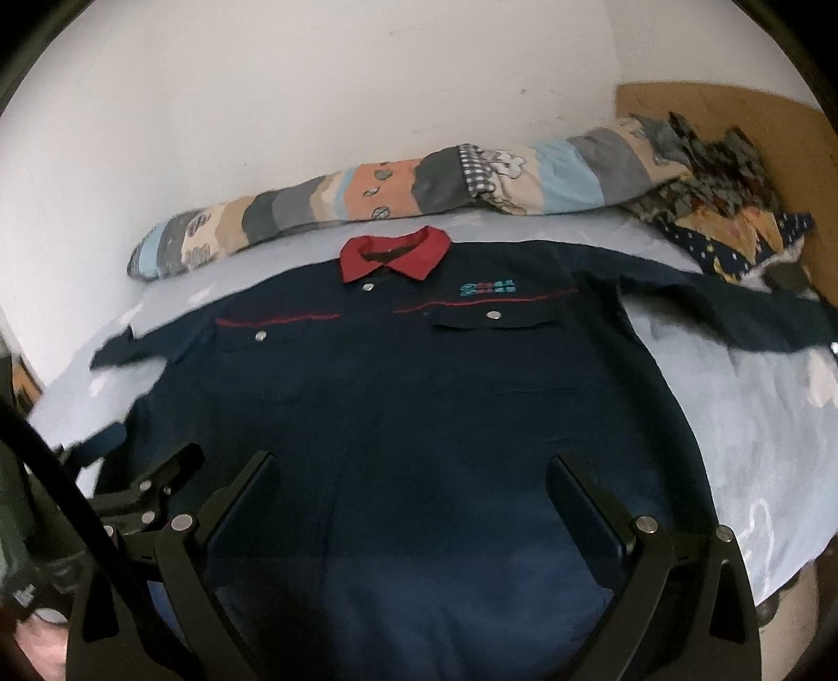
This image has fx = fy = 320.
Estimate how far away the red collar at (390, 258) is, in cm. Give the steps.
Physical span ≈ 16.3 cm
Edges: (340, 266), (448, 249)
Span in pixels = √((448 − 340)² + (266 − 249)²) = 109 px
Distance = focal length × physical span / span in pixels = 320 × 16.3 / 109 = 47.9 cm
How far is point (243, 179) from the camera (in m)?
1.102
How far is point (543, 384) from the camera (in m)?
0.239
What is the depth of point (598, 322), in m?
0.270
